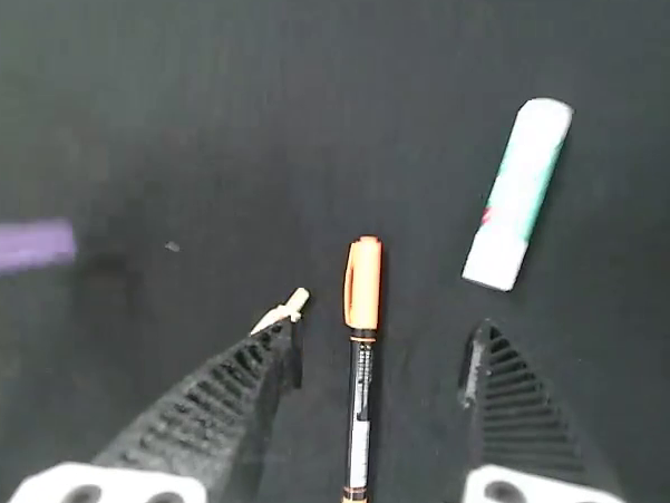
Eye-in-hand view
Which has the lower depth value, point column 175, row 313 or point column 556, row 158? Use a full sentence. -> Of point column 175, row 313 and point column 556, row 158, nearest the camera position is point column 556, row 158.
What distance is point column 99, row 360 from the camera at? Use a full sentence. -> Measured from the camera, point column 99, row 360 is 26.1 centimetres away.
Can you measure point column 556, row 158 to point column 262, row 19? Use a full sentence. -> The segment joining point column 556, row 158 and point column 262, row 19 has a length of 15.5 centimetres.
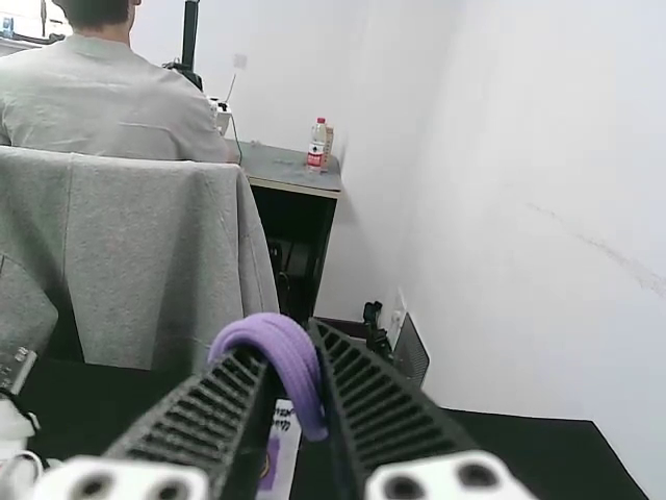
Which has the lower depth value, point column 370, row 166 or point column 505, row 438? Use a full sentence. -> Of point column 370, row 166 and point column 505, row 438, nearest the camera position is point column 505, row 438.
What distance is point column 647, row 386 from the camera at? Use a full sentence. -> Measured from the camera, point column 647, row 386 is 61.2 centimetres away.
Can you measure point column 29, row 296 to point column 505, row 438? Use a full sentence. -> The segment joining point column 29, row 296 and point column 505, row 438 has a length of 72.0 centimetres.
